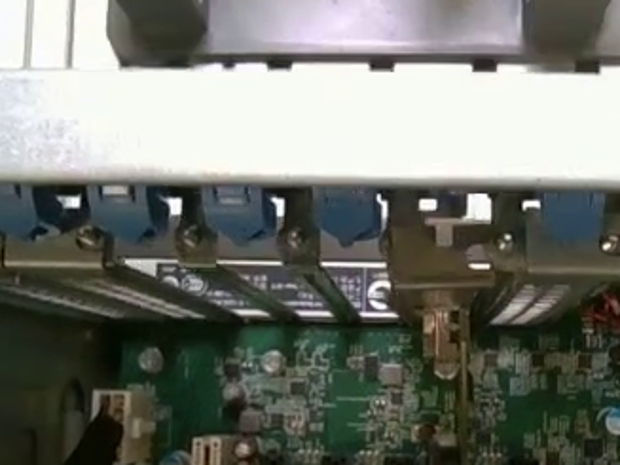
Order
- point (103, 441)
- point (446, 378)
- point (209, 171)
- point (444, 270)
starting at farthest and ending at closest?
1. point (446, 378)
2. point (103, 441)
3. point (444, 270)
4. point (209, 171)

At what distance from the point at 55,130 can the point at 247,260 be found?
0.052m

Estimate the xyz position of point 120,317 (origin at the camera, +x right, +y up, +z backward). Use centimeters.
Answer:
(-6.0, -2.8, -24.9)

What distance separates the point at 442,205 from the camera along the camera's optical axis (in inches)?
5.67

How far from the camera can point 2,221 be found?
0.478 ft

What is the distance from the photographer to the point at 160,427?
25.3 centimetres

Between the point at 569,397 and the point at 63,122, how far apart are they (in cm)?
18.6

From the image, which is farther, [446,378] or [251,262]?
[446,378]

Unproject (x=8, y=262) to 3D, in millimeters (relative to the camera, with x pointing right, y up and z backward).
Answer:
(-59, -7, -156)

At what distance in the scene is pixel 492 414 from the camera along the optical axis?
0.783ft

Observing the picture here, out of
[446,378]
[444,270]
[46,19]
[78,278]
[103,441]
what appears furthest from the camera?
[46,19]

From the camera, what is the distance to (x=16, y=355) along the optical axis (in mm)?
212

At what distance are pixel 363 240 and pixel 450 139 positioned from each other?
0.138ft

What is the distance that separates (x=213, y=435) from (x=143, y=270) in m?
0.095

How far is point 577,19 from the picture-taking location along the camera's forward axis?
0.884 feet

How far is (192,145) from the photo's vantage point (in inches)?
4.32

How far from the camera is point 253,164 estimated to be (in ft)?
0.354

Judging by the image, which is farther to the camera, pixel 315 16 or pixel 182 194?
pixel 315 16

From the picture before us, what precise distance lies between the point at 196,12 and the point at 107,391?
5.45 inches

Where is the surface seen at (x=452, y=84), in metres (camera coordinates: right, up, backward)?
(0.020, 0.021, -0.106)

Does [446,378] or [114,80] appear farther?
[446,378]

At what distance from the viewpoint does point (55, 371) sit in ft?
0.762

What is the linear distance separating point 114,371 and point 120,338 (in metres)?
0.012
